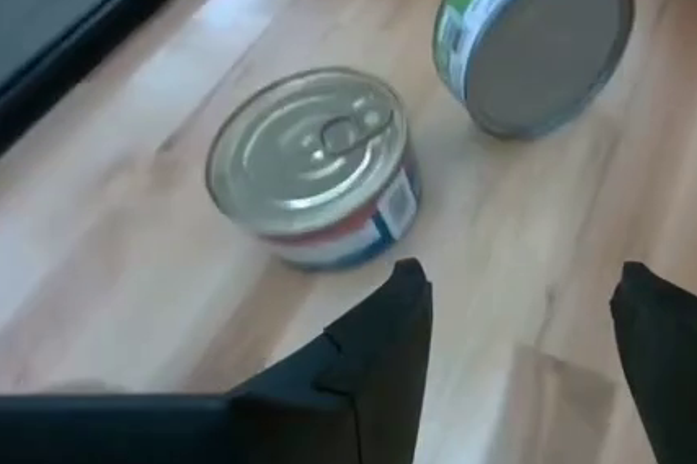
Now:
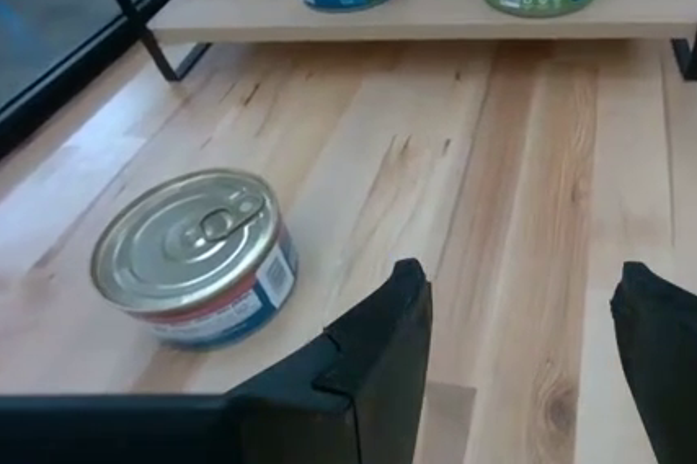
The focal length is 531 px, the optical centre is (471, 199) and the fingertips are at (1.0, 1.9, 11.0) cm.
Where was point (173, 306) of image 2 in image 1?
[284, 229]
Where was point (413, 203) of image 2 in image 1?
[563, 136]
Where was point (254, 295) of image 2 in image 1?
[372, 225]
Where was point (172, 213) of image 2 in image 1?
[291, 115]
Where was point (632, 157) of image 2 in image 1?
out of view
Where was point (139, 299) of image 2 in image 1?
[251, 214]
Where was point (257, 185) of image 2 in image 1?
[385, 93]
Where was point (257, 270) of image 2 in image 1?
[378, 198]
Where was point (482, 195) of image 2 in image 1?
[648, 135]
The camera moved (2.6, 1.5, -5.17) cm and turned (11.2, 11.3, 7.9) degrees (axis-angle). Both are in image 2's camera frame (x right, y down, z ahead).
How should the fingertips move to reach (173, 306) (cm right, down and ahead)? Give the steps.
Match in image 1: (284, 229)
Lens distortion: small
With the camera's turn undone = (284, 229) rotated by (-11.2, -11.3, -7.9) degrees = (160, 381)
Shift in y = 381 - 306 = 75 px
Pixels from centre = 381 - 199 = 182 px
Depth = (focal length * move down - pixels from centre * move ahead) / shift = (531 * 1.5 - 182 * (-5.17)) / 75 = (796.5 - (-940.94)) / 75 = 1737.44 / 75 = 23.2 cm
Right of the camera ~ -13.2 cm
Down from the camera ~ 4.7 cm
Offset = (right, down, depth) - fingertips = (-13.2, 4.7, 23.2) - (1.0, 1.9, 11.0) = (-14.2, 2.8, 12.2) cm
Between the fingers? no
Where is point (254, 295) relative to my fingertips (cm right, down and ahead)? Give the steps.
Match in image 1: (372, 225)
Lens distortion: small
With the camera's turn undone = (372, 225) rotated by (-11.2, -11.3, -7.9) degrees = (265, 359)
Shift in y = 359 - 295 = 64 px
Pixels from centre = 359 - 199 = 160 px
Depth = (focal length * move down - pixels from centre * move ahead) / shift = (531 * 1.5 - 160 * (-5.17)) / 64 = (796.5 - (-827.2)) / 64 = 1623.7 / 64 = 25.4 cm
Right of the camera = (x - centre x) * depth / focal length = (254 - 471) * 25.4 / 531 = -10.4 cm
Down from the camera = (y - centre y) * depth / focal length = (295 - 199) * 25.4 / 531 = 4.6 cm
Offset = (right, down, depth) - fingertips = (-10.4, 4.6, 25.4) - (1.0, 1.9, 11.0) = (-11.4, 2.7, 14.4) cm
Between the fingers? no
